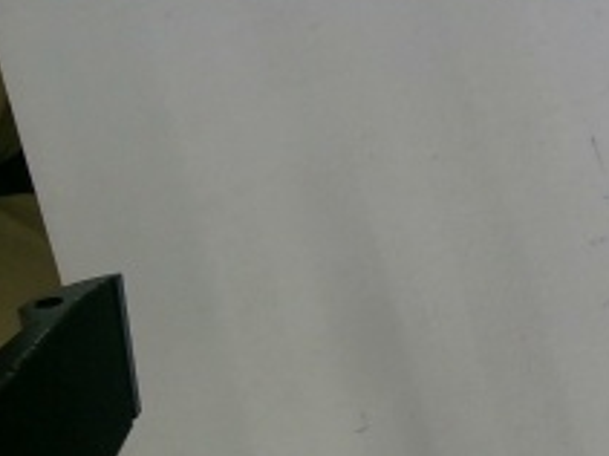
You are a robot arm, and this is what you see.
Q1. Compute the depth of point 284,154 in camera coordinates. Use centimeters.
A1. 27.2 cm

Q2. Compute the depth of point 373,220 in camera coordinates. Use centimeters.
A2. 26.4 cm

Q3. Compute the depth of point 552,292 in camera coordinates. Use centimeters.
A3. 25.3 cm

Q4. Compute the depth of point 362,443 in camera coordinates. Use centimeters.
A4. 24.7 cm

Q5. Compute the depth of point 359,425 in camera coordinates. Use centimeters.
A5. 24.8 cm

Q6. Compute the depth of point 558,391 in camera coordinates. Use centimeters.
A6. 24.5 cm

